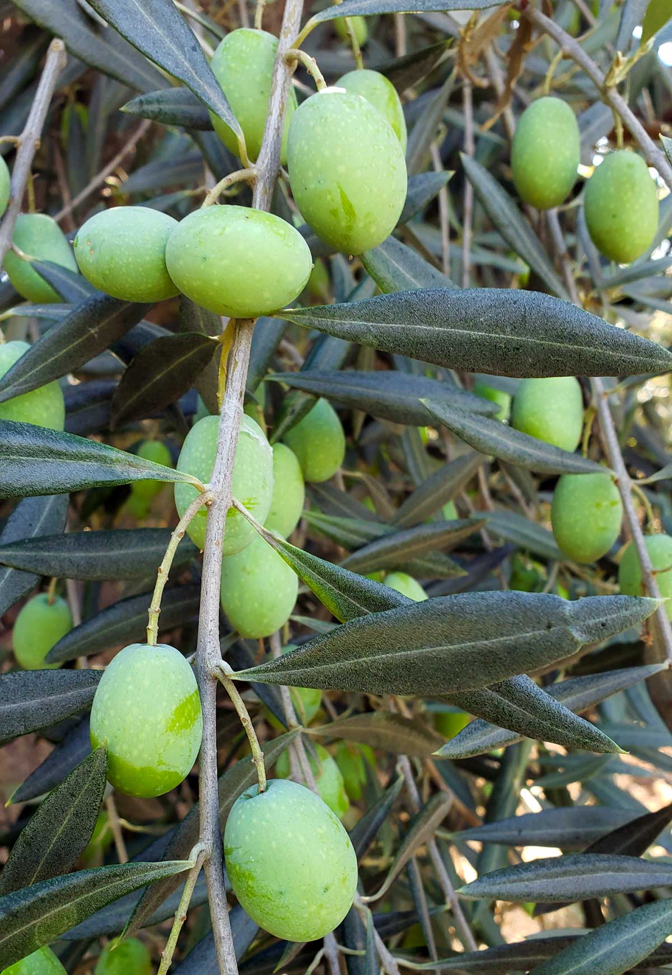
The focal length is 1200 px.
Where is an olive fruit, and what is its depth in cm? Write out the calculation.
Position in the image: (345, 169)
Edge pixels: (326, 88), (365, 250)
Apparent span = √((365 − 326)² + (250 − 88)²) = 167 px
True span ≈ 2.6 cm
Depth = focal length × true span / apparent span = 1200 × 2.6 / 167 = 18.7 cm
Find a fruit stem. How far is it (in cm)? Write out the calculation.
Position in the image: (169, 563)
Edge pixels: (147, 640), (206, 490)
Apparent span = √((206 − 147)² + (640 − 490)²) = 161 px
True span ≈ 2.3 cm
Depth = focal length × true span / apparent span = 1200 × 2.3 / 161 = 17.1 cm
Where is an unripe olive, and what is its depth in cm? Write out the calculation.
Position in the image: (289, 861)
Edge pixels: (257, 787), (320, 937)
Apparent span = √((320 − 257)² + (937 − 787)²) = 163 px
True span ≈ 2.2 cm
Depth = focal length × true span / apparent span = 1200 × 2.2 / 163 = 16.2 cm
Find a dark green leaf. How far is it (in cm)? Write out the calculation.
Position in the image: (452, 642)
Edge pixels: (236, 677), (654, 606)
Apparent span = √((654 − 236)² + (677 − 606)²) = 424 px
True span ≈ 5.8 cm
Depth = focal length × true span / apparent span = 1200 × 5.8 / 424 = 16.4 cm
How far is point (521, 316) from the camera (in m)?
0.184
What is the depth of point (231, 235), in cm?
17.4
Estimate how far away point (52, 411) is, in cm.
22.9
